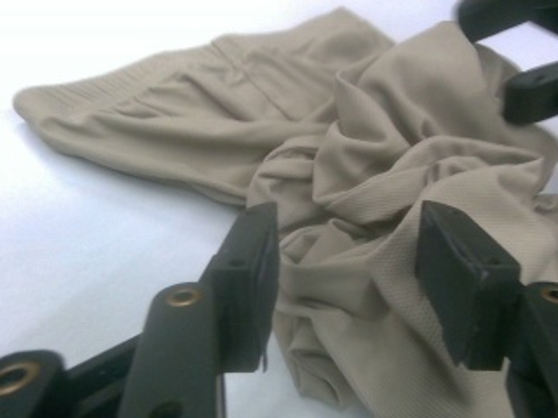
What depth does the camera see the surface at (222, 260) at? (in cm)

7.8 cm.

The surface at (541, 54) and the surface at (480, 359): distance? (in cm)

42.9 cm.

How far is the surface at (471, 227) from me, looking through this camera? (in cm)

8.3 cm.

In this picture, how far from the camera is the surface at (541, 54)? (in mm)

373 mm.

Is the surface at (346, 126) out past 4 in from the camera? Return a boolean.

True

